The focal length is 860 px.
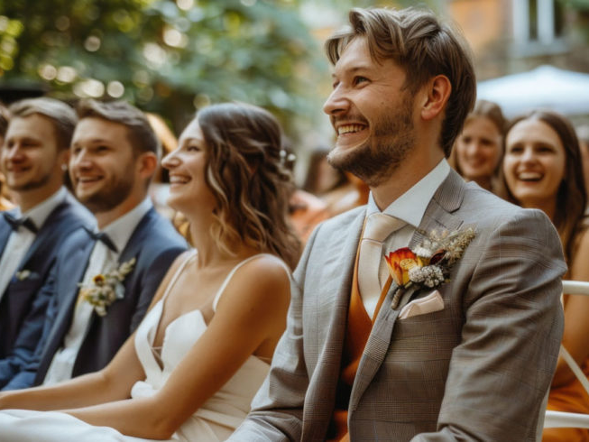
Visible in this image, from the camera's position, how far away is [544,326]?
1960 mm

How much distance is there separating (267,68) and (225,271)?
29.1 feet

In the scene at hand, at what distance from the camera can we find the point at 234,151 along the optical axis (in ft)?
11.4

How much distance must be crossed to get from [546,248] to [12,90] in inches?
231

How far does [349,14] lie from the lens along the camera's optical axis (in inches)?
91.6

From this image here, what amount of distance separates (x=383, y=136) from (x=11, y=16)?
694 centimetres

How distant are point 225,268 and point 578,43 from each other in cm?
1382

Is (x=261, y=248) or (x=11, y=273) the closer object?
(x=261, y=248)

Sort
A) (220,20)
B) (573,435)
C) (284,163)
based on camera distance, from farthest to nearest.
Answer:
(220,20) → (284,163) → (573,435)

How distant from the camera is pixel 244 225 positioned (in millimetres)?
3410

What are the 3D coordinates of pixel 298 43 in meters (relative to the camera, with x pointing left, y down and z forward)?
(-0.05, -2.54, 12.30)

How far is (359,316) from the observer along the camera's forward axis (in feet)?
7.44

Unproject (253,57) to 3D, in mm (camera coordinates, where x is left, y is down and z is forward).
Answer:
(550, -2229, 11733)

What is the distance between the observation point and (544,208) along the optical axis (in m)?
3.62

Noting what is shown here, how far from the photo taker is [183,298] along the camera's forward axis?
11.2ft

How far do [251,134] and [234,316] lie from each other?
869 mm

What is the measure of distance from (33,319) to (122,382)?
108 cm

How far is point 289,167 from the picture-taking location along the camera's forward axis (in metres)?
3.89

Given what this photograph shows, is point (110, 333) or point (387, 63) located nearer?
point (387, 63)

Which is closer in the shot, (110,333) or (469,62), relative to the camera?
(469,62)

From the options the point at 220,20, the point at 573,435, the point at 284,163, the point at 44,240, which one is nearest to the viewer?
the point at 573,435

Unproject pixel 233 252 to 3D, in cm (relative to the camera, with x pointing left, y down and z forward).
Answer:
(24, 12, 340)

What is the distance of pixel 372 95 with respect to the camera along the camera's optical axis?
222 cm
